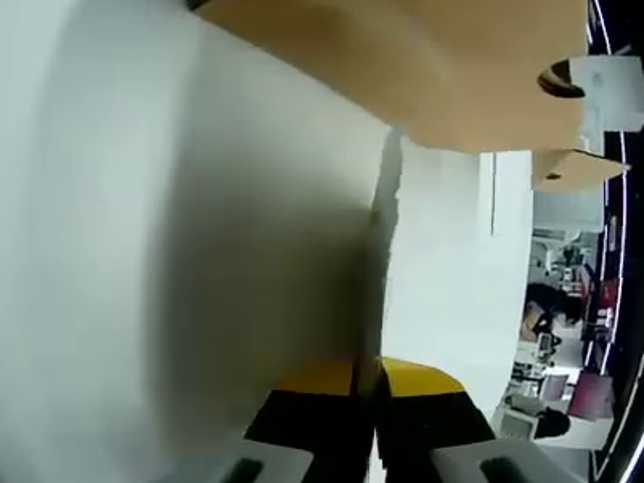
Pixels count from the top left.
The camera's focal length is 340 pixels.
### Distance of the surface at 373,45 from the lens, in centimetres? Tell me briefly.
Estimated at 8.3 centimetres.

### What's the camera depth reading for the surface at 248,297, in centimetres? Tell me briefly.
Looks like 10.7 centimetres.

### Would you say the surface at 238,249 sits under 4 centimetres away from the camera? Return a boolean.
false

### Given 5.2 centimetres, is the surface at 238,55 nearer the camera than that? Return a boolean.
false

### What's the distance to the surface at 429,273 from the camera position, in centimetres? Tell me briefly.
22.1 centimetres, roughly.

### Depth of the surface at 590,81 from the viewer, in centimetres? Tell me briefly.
About 365.2 centimetres from the camera.

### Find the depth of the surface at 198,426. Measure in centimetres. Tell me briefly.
The surface at 198,426 sits about 9.4 centimetres away.

